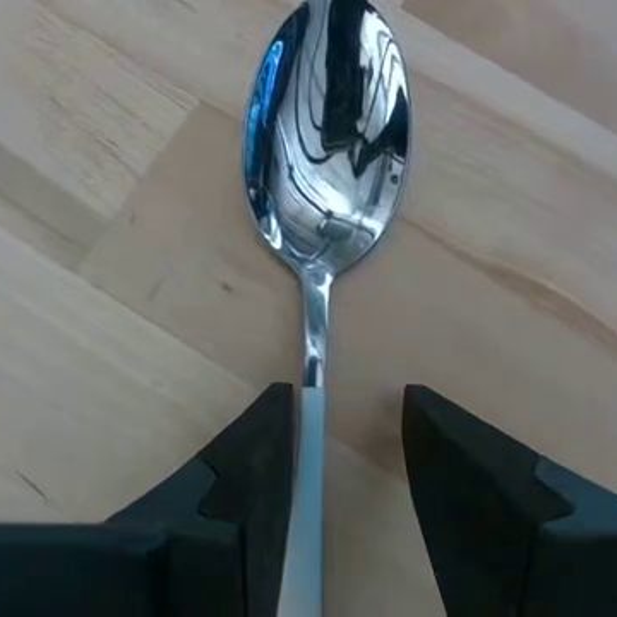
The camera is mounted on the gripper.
Q1. Quick check: fingertips to the spoon, along the approach axis, how far? Round it. Tell me briefly.
A1. About 2 centimetres along the axis.

Q2. Within 2 centimetres, is the end effector aimed at the spoon? (Y/N)
A2. N

